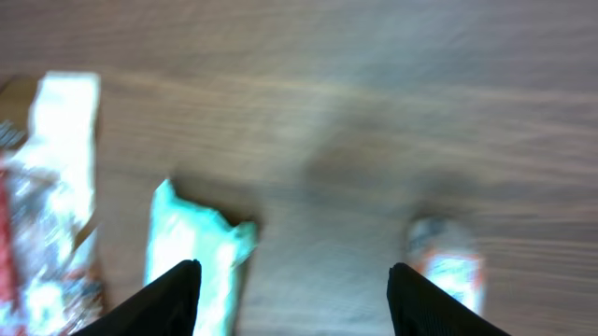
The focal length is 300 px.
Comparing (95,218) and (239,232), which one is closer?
(239,232)

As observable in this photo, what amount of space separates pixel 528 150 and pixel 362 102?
10.1 cm

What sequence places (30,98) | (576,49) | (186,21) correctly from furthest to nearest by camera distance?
1. (30,98)
2. (186,21)
3. (576,49)

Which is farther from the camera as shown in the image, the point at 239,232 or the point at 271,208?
the point at 271,208

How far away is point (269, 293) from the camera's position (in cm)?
22.8

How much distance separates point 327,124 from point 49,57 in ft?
0.732

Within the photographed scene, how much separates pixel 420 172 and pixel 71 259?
272 millimetres

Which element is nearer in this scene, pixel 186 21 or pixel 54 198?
pixel 186 21

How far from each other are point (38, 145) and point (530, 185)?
1.097 feet

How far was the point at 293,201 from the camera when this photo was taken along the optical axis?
0.694 ft

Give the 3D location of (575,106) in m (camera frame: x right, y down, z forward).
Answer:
(0.156, -0.034, 0.169)

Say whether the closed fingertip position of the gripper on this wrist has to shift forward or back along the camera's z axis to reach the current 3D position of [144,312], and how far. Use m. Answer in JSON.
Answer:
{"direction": "back", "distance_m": 0.032}

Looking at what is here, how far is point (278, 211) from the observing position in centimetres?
21.5

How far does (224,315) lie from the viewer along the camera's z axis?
0.206m

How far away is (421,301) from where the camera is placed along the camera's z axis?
70mm

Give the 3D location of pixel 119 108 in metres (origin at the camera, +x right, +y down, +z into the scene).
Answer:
(-0.135, -0.044, 0.228)

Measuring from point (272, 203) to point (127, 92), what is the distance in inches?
5.37

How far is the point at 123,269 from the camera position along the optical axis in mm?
253

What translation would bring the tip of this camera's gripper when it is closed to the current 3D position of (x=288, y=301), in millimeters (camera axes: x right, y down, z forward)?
(-6, 66, 131)

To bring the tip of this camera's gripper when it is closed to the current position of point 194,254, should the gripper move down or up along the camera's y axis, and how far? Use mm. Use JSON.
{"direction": "down", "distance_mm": 24}

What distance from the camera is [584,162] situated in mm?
172

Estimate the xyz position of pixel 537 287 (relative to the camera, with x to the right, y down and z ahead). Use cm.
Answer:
(15.1, 7.5, 18.8)

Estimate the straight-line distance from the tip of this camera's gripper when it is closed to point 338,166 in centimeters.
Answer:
11.6

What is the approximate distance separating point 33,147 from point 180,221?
129 millimetres

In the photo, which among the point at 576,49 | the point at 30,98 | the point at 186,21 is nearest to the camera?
the point at 576,49

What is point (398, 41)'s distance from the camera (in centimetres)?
18.2

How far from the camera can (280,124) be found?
0.205 metres
